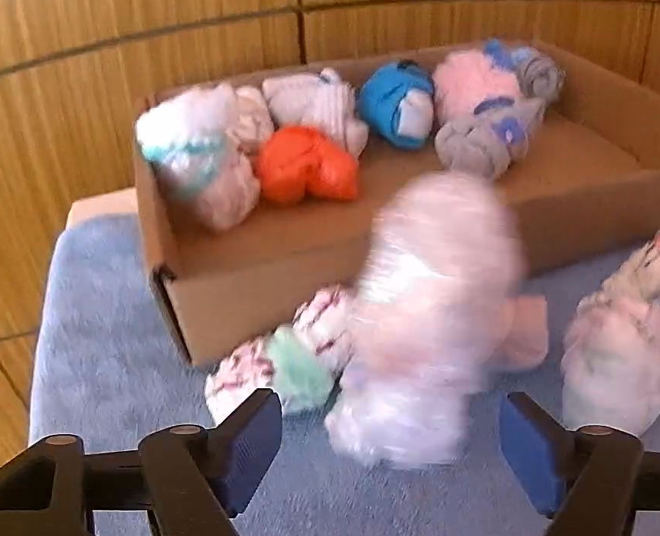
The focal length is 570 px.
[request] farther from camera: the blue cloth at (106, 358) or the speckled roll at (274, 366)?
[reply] the blue cloth
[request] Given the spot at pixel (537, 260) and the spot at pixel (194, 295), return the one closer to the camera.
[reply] the spot at pixel (194, 295)
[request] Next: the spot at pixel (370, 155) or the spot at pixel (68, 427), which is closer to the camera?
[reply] the spot at pixel (68, 427)
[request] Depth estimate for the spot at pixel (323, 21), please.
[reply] ~37.8 cm
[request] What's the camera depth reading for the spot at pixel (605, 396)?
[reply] ~17.7 cm
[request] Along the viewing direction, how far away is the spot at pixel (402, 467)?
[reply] ~18.3 cm
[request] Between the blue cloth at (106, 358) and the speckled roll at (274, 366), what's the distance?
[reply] ~9.1 cm
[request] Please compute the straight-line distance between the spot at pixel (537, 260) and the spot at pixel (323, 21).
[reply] ~23.8 cm
